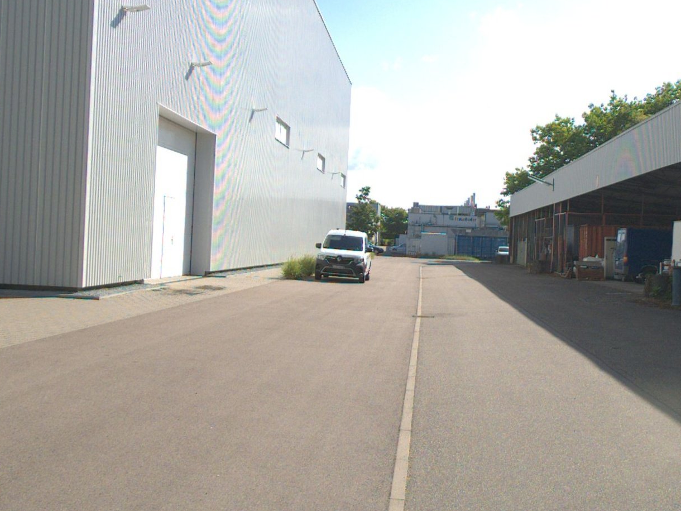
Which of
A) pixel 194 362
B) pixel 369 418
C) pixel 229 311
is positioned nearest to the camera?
pixel 369 418

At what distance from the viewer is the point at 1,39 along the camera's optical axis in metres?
18.9

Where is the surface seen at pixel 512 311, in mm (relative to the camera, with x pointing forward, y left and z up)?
(20910, -4022, -1257)

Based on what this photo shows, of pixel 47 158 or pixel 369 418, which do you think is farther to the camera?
pixel 47 158

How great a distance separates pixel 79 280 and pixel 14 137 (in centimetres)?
307

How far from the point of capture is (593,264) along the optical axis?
1607 inches

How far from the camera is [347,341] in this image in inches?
548

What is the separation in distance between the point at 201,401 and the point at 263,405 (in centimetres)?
54

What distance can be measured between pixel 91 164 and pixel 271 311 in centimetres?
468

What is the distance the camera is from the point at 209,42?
1105 inches

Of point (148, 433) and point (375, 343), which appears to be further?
point (375, 343)

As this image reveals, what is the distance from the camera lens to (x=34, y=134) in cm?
1888

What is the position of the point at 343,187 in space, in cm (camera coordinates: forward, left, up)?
(7728, -31, 552)

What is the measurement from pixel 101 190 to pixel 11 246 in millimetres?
2075

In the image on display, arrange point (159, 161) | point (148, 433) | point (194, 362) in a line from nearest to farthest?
point (148, 433), point (194, 362), point (159, 161)

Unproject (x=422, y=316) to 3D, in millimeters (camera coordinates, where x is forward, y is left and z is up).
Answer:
(20216, -1850, -1306)

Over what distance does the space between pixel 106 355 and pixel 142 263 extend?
12.2 meters

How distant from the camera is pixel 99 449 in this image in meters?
6.26

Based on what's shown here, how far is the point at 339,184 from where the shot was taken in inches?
2828

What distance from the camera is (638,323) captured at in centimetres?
1776

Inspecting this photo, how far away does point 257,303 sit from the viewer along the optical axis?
2031 centimetres

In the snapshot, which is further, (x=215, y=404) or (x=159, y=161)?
(x=159, y=161)

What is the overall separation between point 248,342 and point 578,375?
4767 mm
